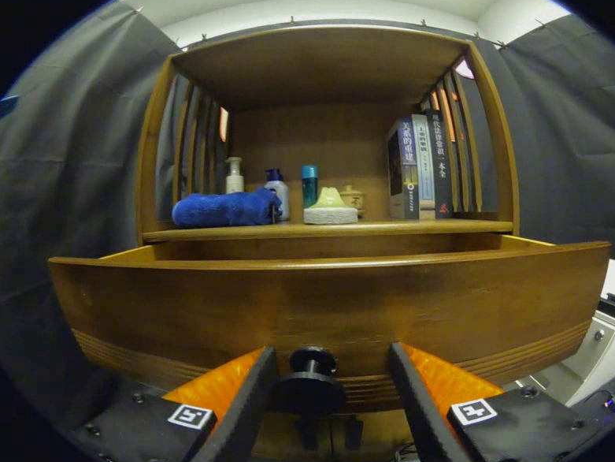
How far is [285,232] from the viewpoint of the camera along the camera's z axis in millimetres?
329

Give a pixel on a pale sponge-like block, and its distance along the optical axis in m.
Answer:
[330, 211], 0.356 m

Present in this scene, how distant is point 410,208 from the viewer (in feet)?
1.667

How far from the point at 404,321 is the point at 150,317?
172mm

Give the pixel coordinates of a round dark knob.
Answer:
(311, 390)

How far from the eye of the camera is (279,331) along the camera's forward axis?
141 millimetres

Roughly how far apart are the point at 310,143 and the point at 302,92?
0.176 meters

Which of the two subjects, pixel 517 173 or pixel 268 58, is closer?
pixel 268 58

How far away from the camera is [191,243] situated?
1.310 ft

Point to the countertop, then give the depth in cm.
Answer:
(453, 227), 29.8 cm

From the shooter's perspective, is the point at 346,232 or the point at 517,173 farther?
the point at 517,173

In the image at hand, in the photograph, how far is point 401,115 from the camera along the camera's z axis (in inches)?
26.01

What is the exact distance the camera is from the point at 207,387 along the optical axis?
0.299ft

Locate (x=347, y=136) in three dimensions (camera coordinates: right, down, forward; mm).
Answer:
(109, -311, 688)

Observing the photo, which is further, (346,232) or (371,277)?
(346,232)

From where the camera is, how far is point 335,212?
355 mm

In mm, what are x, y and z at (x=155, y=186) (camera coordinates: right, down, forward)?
(-266, -92, 388)

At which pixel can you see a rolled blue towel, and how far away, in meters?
(224, 209), 0.417 meters

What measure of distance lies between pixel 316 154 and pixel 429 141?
1.054 ft

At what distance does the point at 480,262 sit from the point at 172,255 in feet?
1.359

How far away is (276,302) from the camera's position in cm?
13.9
